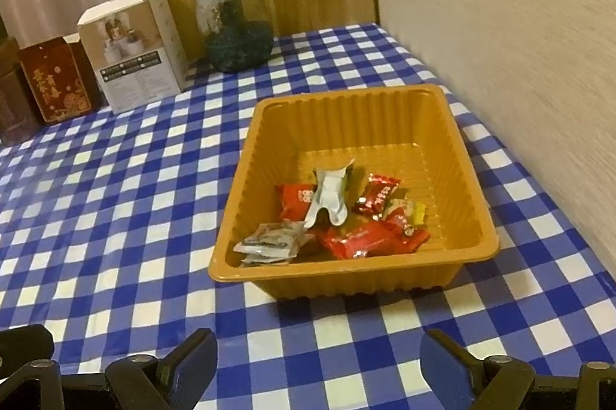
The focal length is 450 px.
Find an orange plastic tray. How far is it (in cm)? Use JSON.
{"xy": [401, 133], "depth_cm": 50.7}
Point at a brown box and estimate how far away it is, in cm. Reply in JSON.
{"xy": [58, 74], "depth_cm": 66.6}
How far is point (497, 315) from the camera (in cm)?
33.0
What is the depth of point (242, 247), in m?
0.33
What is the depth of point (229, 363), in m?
0.34
